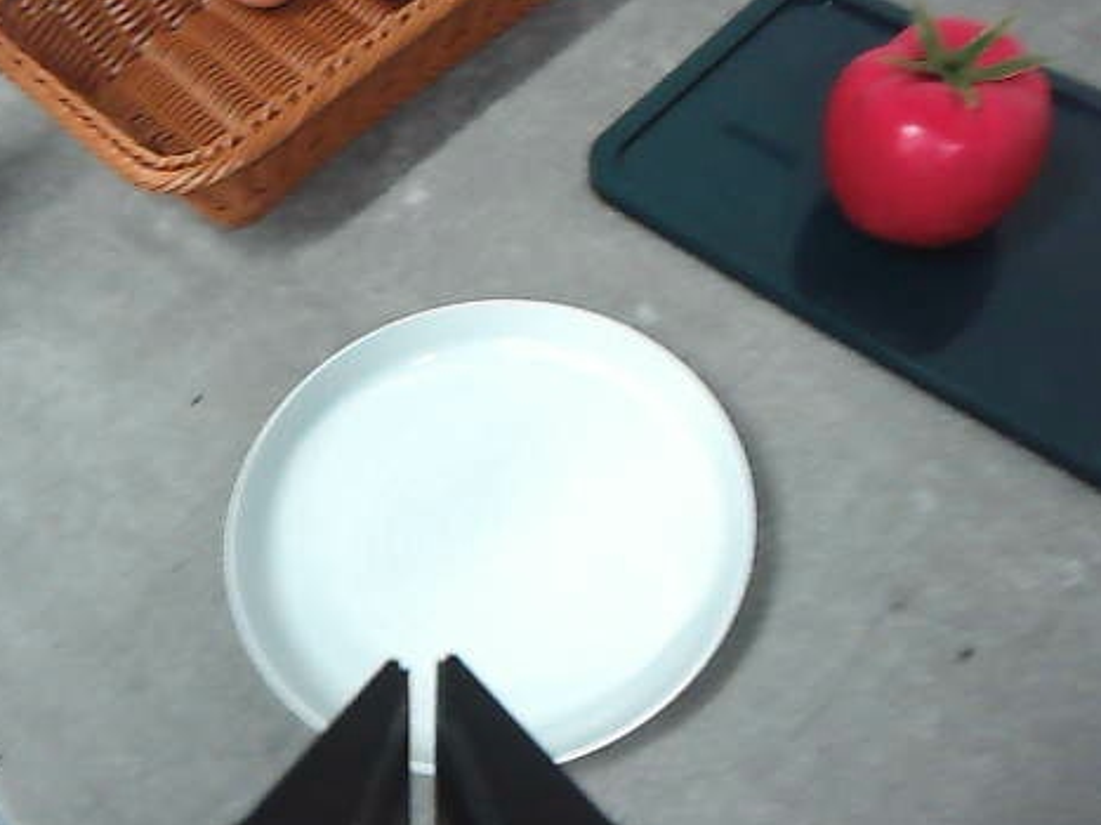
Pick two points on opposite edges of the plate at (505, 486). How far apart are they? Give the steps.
Physical size: about 18.6 cm
Edges: (226, 551), (753, 514)
Size in pixels = sqrt((753 - 226)^2 + (551 - 514)^2) = 528 px
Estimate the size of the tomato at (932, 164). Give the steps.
Physical size: about 8.3 cm
Edges: (923, 246), (949, 17)
Size in pixels = sqrt((949 - 923)^2 + (246 - 17)^2) = 230 px
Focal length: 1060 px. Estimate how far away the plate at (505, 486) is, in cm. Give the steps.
Distance from the camera = focal length * physical size / size in pixels = 1060 * 18.6 / 528 = 37.3 cm
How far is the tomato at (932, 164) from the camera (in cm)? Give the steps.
Distance from the camera = focal length * physical size / size in pixels = 1060 * 8.3 / 230 = 38.3 cm
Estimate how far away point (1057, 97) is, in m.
0.45
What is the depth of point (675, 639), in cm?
35.2
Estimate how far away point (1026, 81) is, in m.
0.37
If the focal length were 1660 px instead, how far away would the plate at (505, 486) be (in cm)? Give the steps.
Distance from the camera = focal length * physical size / size in pixels = 1660 * 18.6 / 528 = 58.5 cm
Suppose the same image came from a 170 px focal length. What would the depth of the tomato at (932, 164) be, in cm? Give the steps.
Distance from the camera = focal length * physical size / size in pixels = 170 * 8.3 / 230 = 6.1 cm
